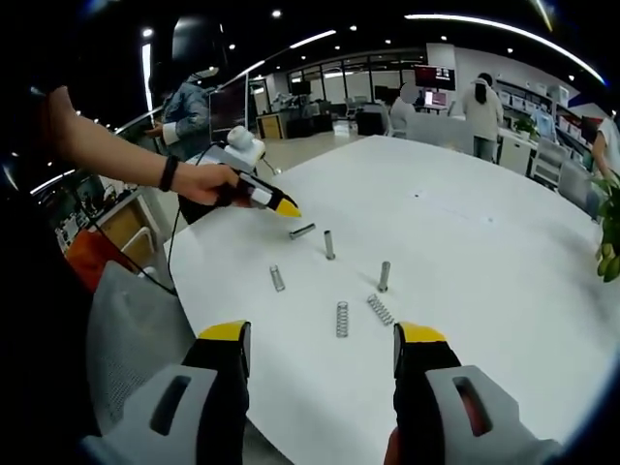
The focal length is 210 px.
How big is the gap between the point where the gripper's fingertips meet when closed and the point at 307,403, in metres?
0.149

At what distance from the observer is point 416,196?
0.498m

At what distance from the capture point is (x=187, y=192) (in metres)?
0.293

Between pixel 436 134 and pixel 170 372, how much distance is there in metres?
1.407

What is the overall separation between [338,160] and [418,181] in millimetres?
341

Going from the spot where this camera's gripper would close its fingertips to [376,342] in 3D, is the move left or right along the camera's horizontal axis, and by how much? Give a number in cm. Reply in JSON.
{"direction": "right", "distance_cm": 7.2}

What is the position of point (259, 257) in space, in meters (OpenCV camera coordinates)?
(-0.118, 0.041, 0.397)

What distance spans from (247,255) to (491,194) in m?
0.717

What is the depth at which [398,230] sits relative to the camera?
1.315 feet

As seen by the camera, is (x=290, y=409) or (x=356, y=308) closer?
(x=290, y=409)

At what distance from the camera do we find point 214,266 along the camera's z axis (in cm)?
39.2

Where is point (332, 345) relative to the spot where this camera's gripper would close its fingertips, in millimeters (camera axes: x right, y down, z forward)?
(15, 81, 118)

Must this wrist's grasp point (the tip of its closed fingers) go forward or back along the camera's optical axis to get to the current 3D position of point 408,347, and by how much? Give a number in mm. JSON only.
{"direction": "back", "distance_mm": 47}

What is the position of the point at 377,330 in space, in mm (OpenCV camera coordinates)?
(80, 127, 249)

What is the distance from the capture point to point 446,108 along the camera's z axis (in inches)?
87.52

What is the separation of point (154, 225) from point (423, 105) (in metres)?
4.056

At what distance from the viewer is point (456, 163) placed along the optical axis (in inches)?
26.17

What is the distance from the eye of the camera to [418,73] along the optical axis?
2115mm

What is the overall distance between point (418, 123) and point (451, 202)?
88.2 cm

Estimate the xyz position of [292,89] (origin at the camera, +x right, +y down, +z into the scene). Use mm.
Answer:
(-673, -3819, 4305)

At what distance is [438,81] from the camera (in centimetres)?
200.3

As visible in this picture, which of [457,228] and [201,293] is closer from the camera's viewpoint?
[201,293]

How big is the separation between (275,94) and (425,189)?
6114 millimetres

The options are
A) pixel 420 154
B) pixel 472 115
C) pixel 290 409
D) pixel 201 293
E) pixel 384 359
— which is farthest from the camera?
pixel 472 115

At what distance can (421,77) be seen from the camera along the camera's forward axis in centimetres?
213.4

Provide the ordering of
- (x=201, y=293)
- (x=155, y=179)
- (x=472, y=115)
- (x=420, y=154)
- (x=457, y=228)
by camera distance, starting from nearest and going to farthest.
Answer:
1. (x=155, y=179)
2. (x=201, y=293)
3. (x=457, y=228)
4. (x=420, y=154)
5. (x=472, y=115)

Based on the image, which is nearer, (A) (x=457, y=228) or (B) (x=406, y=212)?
(A) (x=457, y=228)
